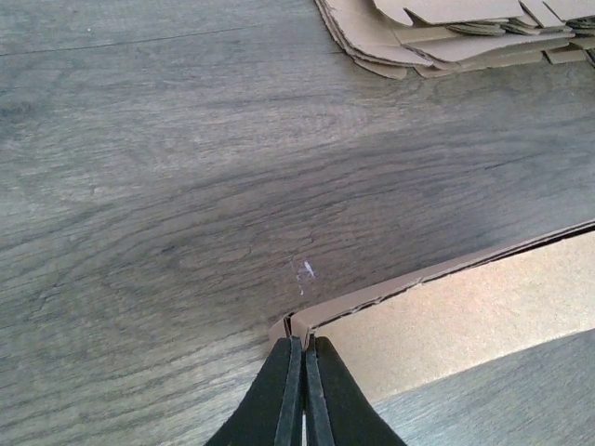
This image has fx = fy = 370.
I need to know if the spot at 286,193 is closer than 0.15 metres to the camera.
No

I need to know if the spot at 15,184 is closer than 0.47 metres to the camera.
Yes

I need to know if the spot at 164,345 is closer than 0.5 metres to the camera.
Yes

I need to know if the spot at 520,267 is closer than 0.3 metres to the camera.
Yes

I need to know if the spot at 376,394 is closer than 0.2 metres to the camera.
Yes

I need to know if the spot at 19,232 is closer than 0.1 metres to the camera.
No

